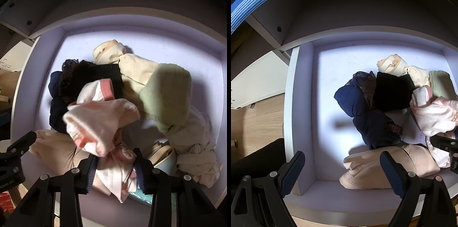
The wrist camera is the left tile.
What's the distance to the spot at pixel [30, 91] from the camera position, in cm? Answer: 21.8 cm
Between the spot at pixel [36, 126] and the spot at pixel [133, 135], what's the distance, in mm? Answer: 261 mm
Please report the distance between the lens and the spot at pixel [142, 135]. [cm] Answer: 16.5 cm
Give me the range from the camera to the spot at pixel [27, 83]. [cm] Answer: 19.9 cm
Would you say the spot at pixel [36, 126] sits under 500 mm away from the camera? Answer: yes
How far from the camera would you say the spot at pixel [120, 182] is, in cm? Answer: 8.7 cm
